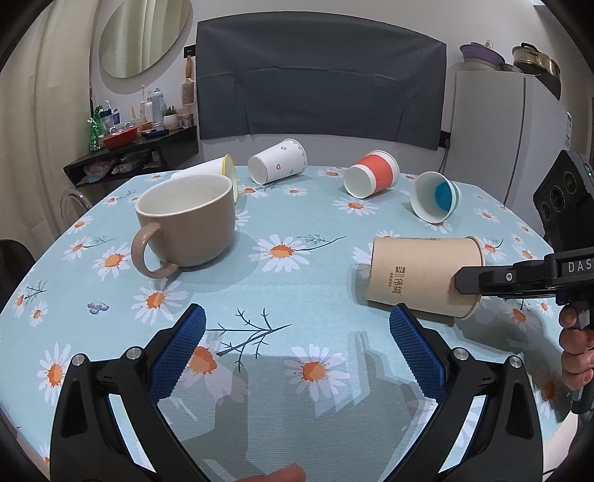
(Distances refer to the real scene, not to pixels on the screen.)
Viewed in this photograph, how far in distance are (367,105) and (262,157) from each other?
0.760 meters

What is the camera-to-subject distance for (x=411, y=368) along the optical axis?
0.079 metres

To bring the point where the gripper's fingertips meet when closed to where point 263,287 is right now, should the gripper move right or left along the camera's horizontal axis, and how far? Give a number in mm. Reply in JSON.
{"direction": "left", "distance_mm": 28}

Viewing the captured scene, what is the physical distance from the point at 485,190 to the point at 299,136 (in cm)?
85.5

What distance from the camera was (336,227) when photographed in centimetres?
28.1

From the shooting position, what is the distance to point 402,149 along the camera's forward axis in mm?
956

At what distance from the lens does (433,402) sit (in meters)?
0.102

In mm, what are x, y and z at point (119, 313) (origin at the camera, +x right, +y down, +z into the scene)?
(-156, 64, 150)

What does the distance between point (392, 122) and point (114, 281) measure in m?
1.118

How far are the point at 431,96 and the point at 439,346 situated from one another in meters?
1.193

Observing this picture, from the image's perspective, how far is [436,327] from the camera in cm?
15.4

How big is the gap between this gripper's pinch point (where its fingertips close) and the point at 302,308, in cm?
4.8

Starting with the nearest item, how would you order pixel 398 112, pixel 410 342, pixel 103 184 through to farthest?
pixel 410 342 < pixel 398 112 < pixel 103 184

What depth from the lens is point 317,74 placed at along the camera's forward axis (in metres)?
0.771

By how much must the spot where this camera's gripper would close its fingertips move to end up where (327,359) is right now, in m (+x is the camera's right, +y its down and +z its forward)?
(0.022, 0.044, 0.008)

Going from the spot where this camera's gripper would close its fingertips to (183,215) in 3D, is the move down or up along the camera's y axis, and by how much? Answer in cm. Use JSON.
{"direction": "up", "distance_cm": 5.5}

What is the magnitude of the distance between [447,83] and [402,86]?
279mm

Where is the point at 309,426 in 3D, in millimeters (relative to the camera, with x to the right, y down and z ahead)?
(8, 105, 98)

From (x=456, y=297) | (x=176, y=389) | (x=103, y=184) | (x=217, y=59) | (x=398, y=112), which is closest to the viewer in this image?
(x=176, y=389)

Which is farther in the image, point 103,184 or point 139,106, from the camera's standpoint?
point 103,184

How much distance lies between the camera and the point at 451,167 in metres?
0.925

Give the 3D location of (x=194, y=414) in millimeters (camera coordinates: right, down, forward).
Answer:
(-61, 103, 97)

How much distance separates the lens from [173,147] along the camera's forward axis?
2.403ft

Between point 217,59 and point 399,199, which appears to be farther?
point 217,59

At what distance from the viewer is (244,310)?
0.171m

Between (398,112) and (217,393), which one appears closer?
(217,393)

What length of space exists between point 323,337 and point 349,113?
0.978 meters
